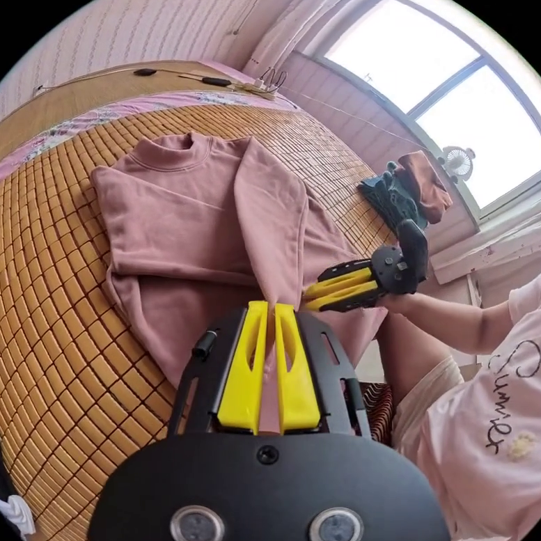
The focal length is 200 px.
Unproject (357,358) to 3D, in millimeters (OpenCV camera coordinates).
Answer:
(166, 161, 322)

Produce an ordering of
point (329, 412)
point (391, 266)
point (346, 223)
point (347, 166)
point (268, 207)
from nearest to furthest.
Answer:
1. point (329, 412)
2. point (391, 266)
3. point (268, 207)
4. point (346, 223)
5. point (347, 166)

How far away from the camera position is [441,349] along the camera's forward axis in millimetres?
349

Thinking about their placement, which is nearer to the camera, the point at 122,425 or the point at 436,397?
the point at 122,425

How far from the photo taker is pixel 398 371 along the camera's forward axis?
1.247ft

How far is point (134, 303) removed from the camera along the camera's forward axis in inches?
7.91

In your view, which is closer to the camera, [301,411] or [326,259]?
[301,411]

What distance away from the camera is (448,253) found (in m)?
1.158

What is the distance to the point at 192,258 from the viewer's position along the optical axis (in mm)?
272

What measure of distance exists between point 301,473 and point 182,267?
0.257 meters

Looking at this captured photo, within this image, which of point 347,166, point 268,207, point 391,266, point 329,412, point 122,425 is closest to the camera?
point 329,412

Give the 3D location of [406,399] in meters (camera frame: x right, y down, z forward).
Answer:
(0.319, 0.285, 0.320)

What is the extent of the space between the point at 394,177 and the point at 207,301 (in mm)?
778

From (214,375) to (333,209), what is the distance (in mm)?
546

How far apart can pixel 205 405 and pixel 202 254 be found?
0.817 feet

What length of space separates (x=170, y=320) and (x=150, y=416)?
12.1 cm

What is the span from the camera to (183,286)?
24.5 centimetres

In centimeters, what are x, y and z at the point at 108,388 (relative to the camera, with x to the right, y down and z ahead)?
(-19.1, 12.6, 15.2)

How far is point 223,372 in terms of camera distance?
71 millimetres

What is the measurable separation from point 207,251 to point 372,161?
160.4cm

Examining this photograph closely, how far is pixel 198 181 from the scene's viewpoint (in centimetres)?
34.6

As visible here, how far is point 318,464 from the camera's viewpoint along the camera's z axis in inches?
1.37
